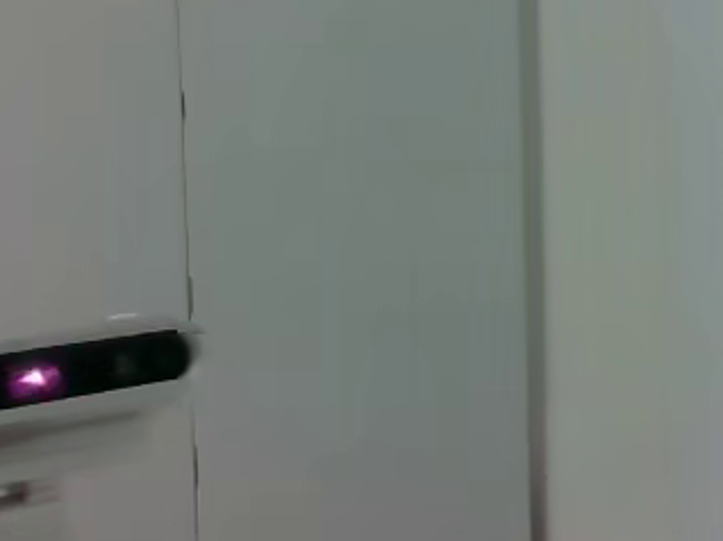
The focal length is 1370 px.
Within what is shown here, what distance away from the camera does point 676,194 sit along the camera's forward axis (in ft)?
3.31

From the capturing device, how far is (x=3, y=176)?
4.415 feet

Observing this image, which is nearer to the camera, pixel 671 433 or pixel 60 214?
pixel 671 433

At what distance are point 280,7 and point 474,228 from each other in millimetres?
292

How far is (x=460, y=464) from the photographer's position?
1446mm

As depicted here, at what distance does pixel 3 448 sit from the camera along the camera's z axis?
0.45 metres

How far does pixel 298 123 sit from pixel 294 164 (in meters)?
0.04

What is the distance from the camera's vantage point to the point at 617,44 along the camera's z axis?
1112 mm

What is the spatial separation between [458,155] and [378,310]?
0.583 feet

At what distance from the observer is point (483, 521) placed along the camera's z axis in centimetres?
146.1

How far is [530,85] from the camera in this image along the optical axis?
1.36 m

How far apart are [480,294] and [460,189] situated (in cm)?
11.1

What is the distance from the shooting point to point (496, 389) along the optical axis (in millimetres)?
1432

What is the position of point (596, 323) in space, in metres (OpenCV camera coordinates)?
(0.206, 0.047, 1.196)

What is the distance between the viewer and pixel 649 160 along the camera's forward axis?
1.06 meters

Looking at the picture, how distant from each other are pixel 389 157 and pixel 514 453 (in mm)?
341

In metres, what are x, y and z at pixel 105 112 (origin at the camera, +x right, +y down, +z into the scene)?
(-0.243, -0.152, 1.344)

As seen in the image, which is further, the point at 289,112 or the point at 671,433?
the point at 289,112

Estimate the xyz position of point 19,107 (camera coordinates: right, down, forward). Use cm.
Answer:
(-32.1, -15.4, 133.5)

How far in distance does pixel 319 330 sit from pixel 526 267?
0.22 metres
